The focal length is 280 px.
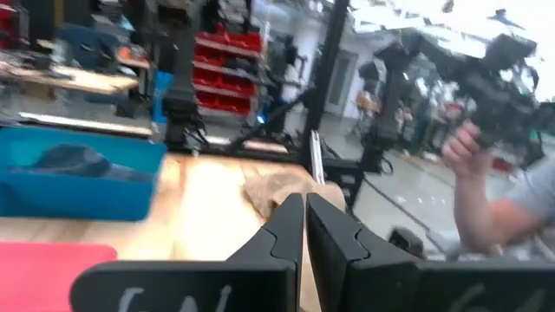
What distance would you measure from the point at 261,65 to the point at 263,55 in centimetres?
16.3

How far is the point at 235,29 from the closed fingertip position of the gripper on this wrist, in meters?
0.32

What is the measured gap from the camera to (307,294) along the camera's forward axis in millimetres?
329

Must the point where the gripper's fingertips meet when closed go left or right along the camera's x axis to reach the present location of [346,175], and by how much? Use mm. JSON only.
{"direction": "right", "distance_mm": 205}

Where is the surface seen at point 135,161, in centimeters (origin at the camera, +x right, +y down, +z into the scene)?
(-28.7, 0.6, 55.7)

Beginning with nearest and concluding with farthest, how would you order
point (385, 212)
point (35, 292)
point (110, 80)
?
1. point (35, 292)
2. point (110, 80)
3. point (385, 212)

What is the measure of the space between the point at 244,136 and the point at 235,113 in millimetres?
4245

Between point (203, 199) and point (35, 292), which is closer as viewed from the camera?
point (35, 292)

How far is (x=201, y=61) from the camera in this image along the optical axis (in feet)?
15.29

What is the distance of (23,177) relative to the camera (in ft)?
1.16

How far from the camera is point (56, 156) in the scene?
1.265ft

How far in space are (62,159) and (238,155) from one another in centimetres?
45.2

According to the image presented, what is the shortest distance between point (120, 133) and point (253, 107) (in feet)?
13.94

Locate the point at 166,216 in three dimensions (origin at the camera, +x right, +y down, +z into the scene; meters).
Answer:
(-0.182, 0.093, 0.452)

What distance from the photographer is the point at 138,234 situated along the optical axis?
0.39 m

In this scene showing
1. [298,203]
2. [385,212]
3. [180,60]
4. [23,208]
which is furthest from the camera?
[385,212]

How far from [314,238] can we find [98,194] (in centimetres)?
39.3

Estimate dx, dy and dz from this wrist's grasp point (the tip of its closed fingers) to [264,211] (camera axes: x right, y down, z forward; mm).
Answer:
(-39, 78, 404)

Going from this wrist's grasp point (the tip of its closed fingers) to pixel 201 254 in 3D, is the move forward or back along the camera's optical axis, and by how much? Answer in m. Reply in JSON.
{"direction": "forward", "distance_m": 0.274}

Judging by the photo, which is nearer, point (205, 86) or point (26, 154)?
point (26, 154)

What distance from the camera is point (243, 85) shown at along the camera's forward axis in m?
4.87

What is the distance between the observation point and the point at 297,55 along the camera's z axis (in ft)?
15.72

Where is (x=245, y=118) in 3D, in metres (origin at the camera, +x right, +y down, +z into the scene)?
(-0.596, -0.713, 4.952)

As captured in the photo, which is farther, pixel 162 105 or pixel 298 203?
pixel 162 105

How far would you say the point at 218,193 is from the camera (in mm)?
571

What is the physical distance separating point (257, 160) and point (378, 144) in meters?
0.38

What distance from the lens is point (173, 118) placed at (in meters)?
0.70
